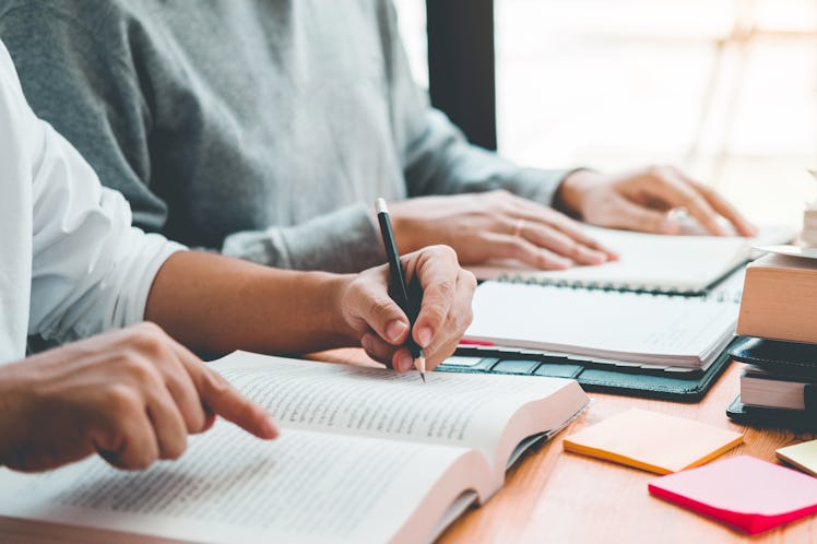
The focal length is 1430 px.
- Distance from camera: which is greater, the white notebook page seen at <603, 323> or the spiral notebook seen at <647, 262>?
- Between the white notebook page seen at <603, 323> and the spiral notebook seen at <647, 262>, the greater distance from the camera belongs to the spiral notebook.
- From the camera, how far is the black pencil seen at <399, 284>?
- The black pencil seen at <399, 284> appears at a camera distance of 83.1cm.
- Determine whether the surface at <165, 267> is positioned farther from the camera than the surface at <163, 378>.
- Yep
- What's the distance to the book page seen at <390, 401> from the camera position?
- From the lens, the book page seen at <390, 401> is about 74.3cm away.
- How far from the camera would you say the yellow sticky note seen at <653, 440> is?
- The distance from the camera to the yellow sticky note seen at <653, 440> is 74.5cm.
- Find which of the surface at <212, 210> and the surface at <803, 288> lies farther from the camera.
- Of the surface at <212, 210> and the surface at <803, 288>, the more distant from the viewpoint is the surface at <212, 210>.
